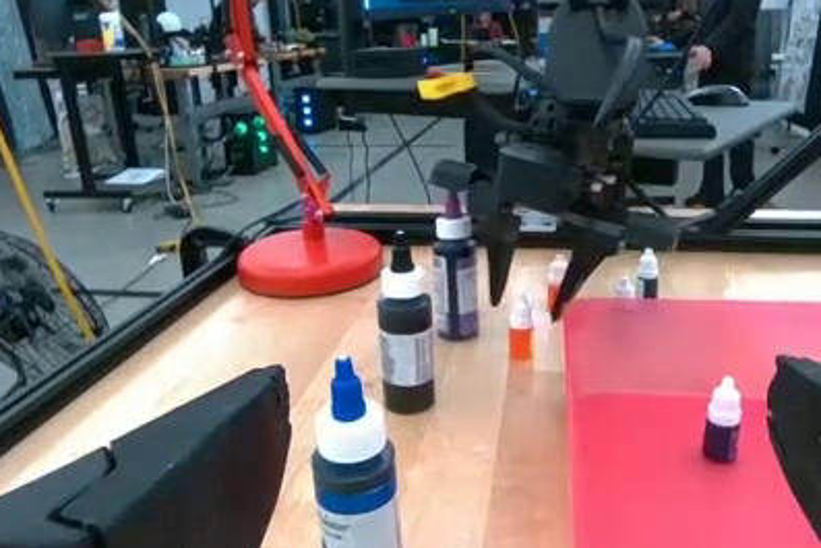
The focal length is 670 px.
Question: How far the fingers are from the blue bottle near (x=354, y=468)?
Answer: The blue bottle near (x=354, y=468) is 17.7 cm away.

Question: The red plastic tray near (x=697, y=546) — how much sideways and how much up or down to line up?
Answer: Shift it 10.6 cm right and 19.1 cm down.

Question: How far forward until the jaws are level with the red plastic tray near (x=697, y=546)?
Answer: Approximately 16.7 cm.

